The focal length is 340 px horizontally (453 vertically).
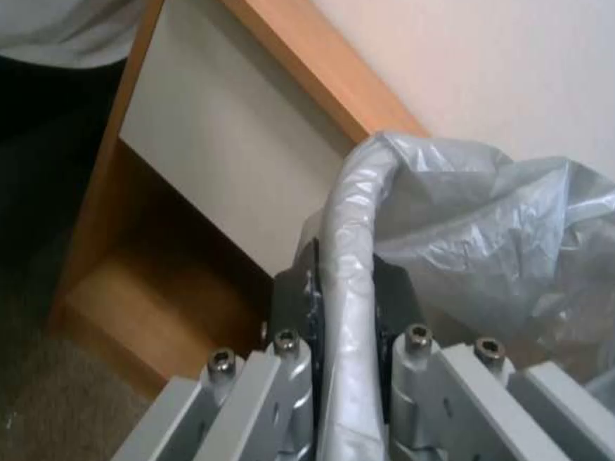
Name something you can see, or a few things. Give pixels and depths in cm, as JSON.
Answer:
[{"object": "bag", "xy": [464, 220], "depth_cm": 17.3}]

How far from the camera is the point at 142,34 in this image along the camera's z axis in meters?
0.31

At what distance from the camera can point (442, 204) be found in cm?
17.4

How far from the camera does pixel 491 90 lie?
23.18 inches

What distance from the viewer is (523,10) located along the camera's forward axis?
54.0cm

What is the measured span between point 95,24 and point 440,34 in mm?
499

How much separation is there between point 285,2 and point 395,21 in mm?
266

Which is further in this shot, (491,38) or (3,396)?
(491,38)

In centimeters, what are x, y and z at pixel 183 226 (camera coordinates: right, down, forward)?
(-23.1, -0.5, 64.0)

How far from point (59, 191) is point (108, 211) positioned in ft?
0.77

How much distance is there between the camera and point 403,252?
17.9 centimetres

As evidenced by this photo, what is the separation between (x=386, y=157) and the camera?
0.530 ft

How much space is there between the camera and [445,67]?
1.921 ft

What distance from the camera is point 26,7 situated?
25.2cm

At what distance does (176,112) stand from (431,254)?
0.26 m

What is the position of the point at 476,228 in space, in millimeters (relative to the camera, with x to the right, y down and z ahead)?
(85, -1, 172)

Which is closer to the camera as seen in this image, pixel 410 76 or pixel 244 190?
pixel 244 190

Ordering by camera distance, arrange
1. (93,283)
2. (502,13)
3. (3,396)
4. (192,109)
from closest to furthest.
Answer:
(192,109) < (3,396) < (93,283) < (502,13)
